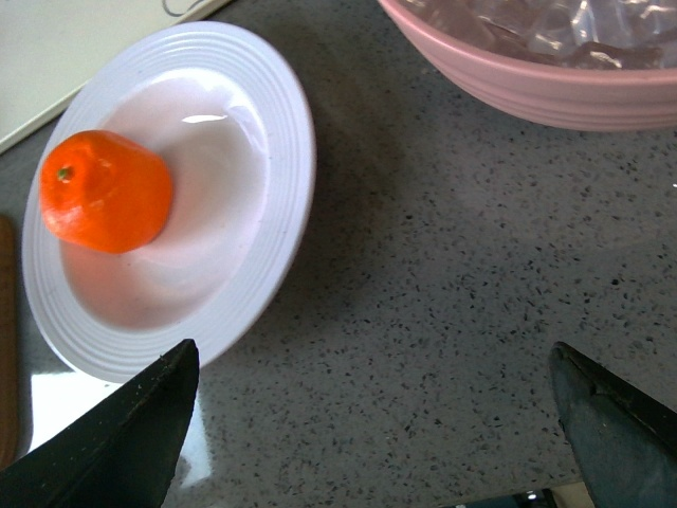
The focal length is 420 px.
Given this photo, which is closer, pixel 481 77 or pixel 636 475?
pixel 636 475

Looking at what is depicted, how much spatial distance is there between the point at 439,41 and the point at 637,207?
0.12 metres

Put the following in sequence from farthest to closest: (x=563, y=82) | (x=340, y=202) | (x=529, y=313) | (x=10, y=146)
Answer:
(x=10, y=146) > (x=340, y=202) > (x=529, y=313) > (x=563, y=82)

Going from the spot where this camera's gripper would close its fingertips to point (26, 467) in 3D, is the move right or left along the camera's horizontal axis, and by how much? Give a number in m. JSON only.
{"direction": "left", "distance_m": 0.054}

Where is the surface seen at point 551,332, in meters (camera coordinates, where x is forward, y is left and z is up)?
(0.181, -0.092, -0.032)

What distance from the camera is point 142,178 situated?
9.64 inches

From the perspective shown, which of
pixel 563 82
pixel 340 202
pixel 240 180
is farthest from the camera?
pixel 240 180

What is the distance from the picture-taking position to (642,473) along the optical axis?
2.89 inches

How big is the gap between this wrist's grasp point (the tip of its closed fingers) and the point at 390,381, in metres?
0.11

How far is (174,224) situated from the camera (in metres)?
0.27

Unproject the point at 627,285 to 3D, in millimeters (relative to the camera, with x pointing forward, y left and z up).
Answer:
(173, -120, -11)

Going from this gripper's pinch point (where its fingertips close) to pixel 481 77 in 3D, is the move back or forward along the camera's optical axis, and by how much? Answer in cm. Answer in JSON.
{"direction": "forward", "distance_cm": 2.2}

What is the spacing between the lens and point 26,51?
394 millimetres

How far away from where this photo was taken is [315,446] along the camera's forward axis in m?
0.21

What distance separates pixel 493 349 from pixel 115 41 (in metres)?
0.37

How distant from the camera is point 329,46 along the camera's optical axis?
0.26m

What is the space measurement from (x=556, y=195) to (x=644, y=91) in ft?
0.32

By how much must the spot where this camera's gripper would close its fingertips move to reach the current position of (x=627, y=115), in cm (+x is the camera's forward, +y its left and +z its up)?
(1.1, -7.0, 6.1)

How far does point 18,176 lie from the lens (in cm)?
35.9

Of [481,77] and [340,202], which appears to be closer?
[481,77]

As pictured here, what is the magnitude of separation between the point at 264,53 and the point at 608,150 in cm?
17.9

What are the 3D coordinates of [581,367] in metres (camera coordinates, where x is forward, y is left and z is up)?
(0.089, -0.052, -0.023)

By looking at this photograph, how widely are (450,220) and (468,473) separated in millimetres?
115

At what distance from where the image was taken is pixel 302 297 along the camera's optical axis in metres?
0.23

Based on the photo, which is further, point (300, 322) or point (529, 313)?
point (300, 322)

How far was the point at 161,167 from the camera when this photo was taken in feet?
0.86
